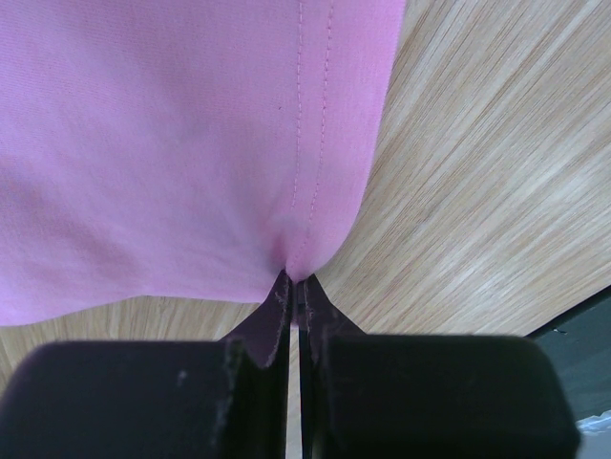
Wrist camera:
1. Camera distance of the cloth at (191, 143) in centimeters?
From the lens, the cloth at (191, 143) is about 10.5 centimetres away.
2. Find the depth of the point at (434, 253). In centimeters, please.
Measured from the camera, the point at (434, 253) is 13.7 centimetres away.
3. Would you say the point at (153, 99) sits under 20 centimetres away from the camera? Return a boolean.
true
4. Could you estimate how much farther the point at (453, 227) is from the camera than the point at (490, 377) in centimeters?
The point at (453, 227) is farther from the camera than the point at (490, 377) by 9.4 centimetres.
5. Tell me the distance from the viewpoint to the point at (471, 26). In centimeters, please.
Measured from the camera, the point at (471, 26) is 8.2 centimetres away.
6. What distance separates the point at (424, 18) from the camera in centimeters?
The point at (424, 18) is at a depth of 8.1 centimetres.
